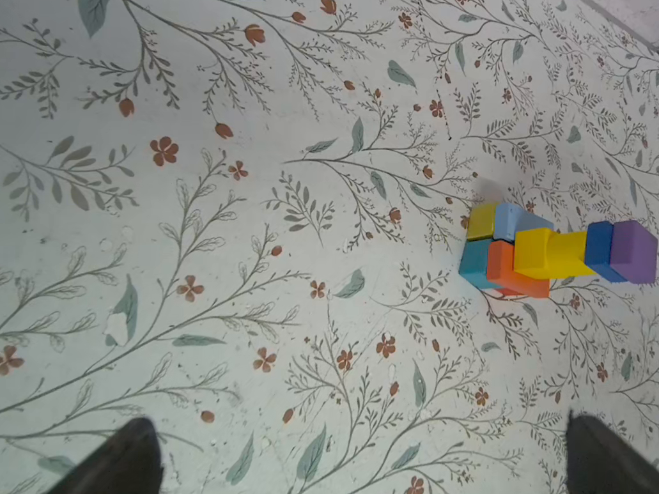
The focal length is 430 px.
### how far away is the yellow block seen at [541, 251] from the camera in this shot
I'd estimate 31.4 centimeters.

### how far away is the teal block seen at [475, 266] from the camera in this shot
I'd estimate 35.6 centimeters.

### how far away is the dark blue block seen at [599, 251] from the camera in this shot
I'd estimate 27.6 centimeters.

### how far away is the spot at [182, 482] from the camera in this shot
I'd estimate 25.9 centimeters.

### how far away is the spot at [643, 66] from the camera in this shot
I'd estimate 59.1 centimeters.

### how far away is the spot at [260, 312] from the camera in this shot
I'd estimate 28.7 centimeters.

